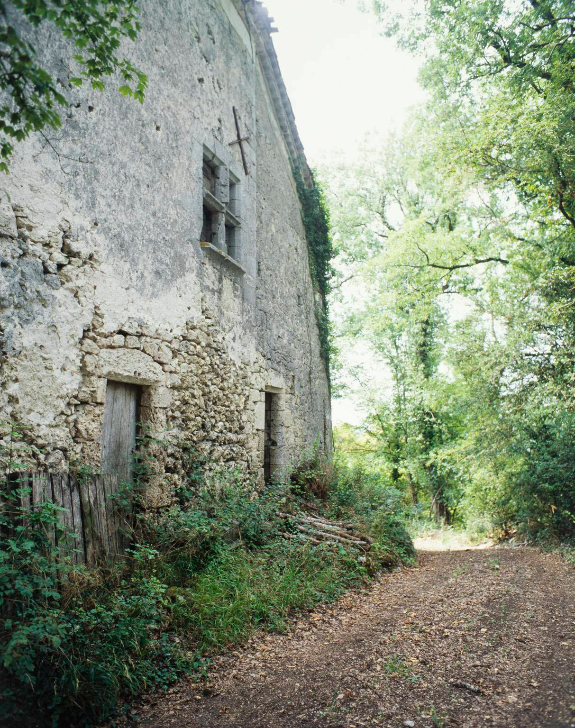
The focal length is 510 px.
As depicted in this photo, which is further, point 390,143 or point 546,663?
point 390,143

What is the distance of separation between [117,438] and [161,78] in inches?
160

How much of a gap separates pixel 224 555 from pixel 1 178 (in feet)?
12.6

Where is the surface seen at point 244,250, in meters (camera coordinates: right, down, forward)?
(-0.65, -1.71, 7.67)

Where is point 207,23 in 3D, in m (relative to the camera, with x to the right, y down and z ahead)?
(-1.10, -4.66, 6.97)

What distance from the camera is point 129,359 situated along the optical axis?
4.95 meters

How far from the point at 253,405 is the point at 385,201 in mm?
14815

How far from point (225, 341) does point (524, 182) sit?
6.51 meters

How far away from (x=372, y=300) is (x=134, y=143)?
590 inches

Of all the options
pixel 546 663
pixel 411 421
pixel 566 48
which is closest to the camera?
pixel 546 663

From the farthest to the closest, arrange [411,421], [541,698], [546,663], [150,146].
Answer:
1. [411,421]
2. [150,146]
3. [546,663]
4. [541,698]

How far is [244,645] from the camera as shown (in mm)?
4027

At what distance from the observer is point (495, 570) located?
23.7 ft

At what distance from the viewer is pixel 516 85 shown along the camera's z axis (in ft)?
28.5

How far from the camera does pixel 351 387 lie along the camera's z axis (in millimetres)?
21141

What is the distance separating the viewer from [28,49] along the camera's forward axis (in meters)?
4.50

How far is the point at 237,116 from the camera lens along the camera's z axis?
7770mm

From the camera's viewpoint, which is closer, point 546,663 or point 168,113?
point 546,663

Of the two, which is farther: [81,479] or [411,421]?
[411,421]

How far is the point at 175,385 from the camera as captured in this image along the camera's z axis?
5625 millimetres

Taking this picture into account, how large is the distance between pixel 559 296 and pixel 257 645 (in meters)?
8.42

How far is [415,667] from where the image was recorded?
3666 millimetres

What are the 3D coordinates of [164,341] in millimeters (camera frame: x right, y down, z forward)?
(-1331, -238, 5492)
